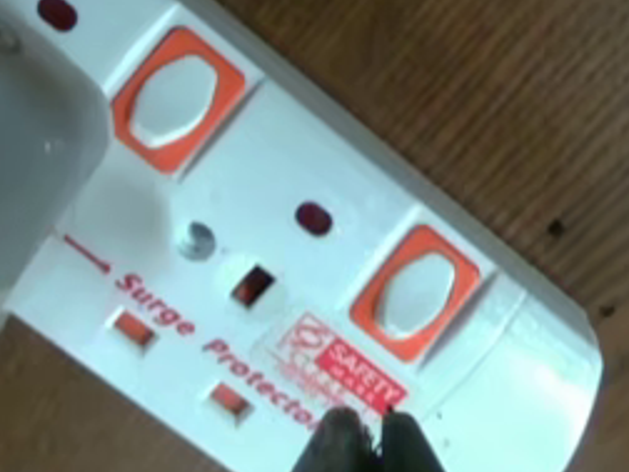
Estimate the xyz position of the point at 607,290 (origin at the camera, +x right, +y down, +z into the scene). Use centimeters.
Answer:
(6.3, 1.2, 17.2)

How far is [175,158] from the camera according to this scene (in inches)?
5.67

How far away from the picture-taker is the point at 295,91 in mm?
146

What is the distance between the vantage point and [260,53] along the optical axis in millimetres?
149

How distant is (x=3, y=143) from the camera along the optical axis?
112 mm

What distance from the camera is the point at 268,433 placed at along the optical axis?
165mm

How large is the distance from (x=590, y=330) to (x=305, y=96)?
7.4 centimetres

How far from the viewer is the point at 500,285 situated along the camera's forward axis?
0.495 ft

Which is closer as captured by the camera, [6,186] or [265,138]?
[6,186]

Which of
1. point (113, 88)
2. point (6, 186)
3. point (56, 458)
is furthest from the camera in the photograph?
point (56, 458)

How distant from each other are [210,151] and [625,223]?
0.285 ft

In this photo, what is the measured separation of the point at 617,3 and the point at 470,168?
0.044m

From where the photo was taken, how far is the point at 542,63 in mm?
156

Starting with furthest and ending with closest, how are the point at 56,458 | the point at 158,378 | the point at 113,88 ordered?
1. the point at 56,458
2. the point at 158,378
3. the point at 113,88

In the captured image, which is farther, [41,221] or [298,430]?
[298,430]

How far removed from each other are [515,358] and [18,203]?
9.1 centimetres

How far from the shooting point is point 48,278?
155 mm

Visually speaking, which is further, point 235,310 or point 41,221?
point 235,310

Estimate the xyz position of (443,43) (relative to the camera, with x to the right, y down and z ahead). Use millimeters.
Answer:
(26, -38, 157)

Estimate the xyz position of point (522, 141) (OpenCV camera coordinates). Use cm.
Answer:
(4.3, -1.9, 16.2)

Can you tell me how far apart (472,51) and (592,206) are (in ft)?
0.136

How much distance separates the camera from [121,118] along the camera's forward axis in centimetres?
14.2

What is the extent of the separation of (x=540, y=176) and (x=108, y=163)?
0.085m
